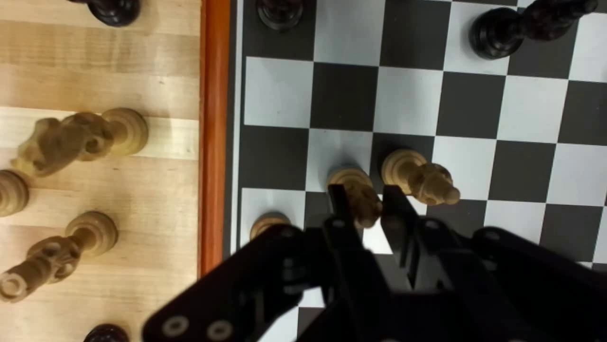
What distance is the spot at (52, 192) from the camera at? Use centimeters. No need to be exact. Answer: 24
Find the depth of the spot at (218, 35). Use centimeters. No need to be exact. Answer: 20
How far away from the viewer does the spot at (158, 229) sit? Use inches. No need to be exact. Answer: 10
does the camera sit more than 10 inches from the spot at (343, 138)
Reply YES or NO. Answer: NO
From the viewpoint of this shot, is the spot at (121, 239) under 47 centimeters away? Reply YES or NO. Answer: YES
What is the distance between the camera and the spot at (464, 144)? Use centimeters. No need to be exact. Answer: 22
